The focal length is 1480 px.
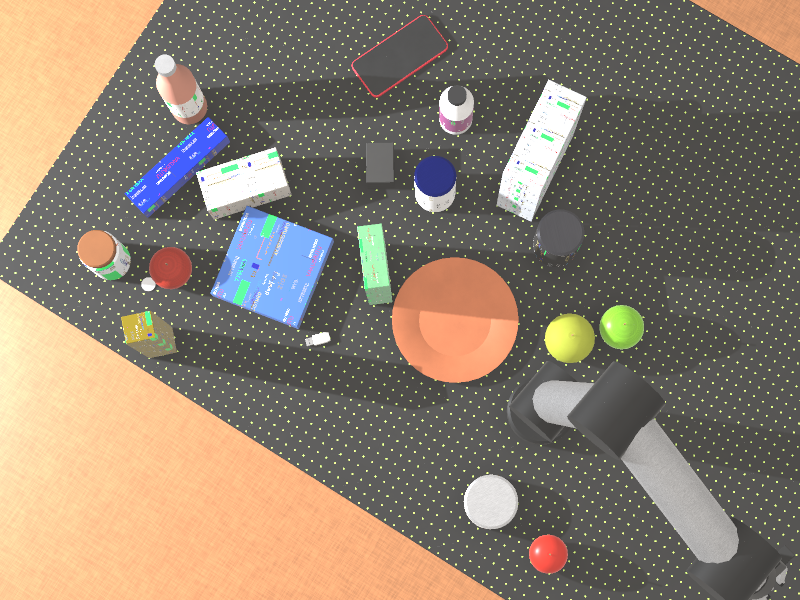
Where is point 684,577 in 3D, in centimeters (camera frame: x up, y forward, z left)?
(-43.7, 233.9, -44.8)

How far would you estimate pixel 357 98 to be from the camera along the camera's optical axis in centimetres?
247.0

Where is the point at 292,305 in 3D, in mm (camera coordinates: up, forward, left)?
(-9, 2388, 173)

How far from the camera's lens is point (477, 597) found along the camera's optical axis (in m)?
3.13

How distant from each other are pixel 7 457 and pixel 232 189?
1.12 metres

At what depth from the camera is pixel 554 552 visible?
2.29 m

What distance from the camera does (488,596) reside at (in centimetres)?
312.5

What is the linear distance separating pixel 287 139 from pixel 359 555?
3.485 feet

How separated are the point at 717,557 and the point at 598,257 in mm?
710

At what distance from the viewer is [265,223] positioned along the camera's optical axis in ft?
7.90

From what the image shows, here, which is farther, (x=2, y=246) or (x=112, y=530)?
(x=112, y=530)

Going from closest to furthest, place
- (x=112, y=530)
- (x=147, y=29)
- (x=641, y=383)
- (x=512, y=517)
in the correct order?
(x=641, y=383) → (x=512, y=517) → (x=147, y=29) → (x=112, y=530)

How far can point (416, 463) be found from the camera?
2.38m

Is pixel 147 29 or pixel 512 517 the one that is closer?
pixel 512 517

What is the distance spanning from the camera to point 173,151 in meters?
2.42

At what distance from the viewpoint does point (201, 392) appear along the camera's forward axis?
2.40m

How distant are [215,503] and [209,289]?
872mm
